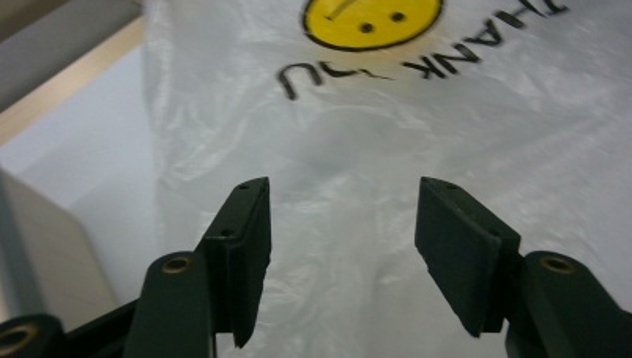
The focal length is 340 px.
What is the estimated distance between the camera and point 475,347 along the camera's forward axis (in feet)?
0.547

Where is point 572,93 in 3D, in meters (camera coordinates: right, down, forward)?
(0.175, -0.058, 0.231)

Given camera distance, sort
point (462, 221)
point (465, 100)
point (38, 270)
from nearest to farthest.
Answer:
1. point (462, 221)
2. point (38, 270)
3. point (465, 100)

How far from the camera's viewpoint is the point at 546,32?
260 mm

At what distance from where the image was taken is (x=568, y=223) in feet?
0.620

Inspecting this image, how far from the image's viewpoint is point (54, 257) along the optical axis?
183 millimetres

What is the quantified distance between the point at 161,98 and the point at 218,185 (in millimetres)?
124

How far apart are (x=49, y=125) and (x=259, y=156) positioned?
9.06 inches

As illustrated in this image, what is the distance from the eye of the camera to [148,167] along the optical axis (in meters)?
0.271

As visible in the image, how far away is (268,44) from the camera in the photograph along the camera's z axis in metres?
0.300

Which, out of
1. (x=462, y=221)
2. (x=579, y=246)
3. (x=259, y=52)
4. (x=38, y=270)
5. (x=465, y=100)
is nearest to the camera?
(x=462, y=221)

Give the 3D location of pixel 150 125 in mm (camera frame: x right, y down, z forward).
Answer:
(-144, -47, 297)

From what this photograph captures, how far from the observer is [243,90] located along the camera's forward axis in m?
0.285

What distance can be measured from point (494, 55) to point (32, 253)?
0.314 metres

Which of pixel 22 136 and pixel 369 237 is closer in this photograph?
pixel 369 237

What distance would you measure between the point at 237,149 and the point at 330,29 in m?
0.134

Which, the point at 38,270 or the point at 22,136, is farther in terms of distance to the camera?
the point at 22,136

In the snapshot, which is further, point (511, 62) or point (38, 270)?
point (511, 62)

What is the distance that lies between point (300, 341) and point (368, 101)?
0.557 feet

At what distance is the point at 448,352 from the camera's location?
168mm

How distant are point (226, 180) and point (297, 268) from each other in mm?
85

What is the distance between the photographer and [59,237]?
0.207 meters

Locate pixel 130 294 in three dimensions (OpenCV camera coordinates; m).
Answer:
(-0.119, 0.074, 0.218)
